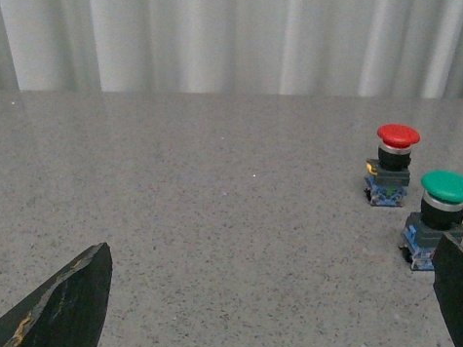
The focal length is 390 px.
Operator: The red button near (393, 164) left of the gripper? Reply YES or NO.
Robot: NO.
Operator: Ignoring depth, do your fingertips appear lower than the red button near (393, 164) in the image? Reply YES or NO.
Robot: YES.
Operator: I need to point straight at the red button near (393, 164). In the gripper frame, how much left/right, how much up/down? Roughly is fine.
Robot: Right: 15 centimeters; down: 11 centimeters.
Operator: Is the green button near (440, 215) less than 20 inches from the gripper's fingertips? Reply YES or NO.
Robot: YES.
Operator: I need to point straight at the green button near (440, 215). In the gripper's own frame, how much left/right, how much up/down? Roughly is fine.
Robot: Right: 15 centimeters; down: 10 centimeters.
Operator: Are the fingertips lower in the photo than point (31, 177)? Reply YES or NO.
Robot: YES.
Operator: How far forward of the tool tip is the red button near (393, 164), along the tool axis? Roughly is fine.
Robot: Around 24 centimeters.
